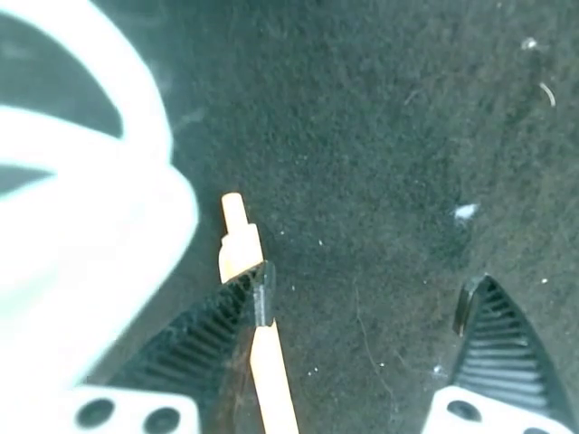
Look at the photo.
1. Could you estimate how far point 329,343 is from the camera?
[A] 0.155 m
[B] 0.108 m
[A] 0.155 m
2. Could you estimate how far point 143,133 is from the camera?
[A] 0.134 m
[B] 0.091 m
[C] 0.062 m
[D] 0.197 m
[A] 0.134 m
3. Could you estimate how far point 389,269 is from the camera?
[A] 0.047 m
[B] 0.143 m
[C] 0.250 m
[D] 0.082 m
[B] 0.143 m
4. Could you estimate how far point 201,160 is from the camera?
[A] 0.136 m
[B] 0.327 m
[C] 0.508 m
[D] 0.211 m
[A] 0.136 m
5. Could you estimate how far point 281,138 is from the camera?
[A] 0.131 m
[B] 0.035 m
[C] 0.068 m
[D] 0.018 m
[A] 0.131 m
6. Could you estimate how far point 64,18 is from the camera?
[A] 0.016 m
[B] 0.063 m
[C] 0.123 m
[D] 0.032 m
[C] 0.123 m
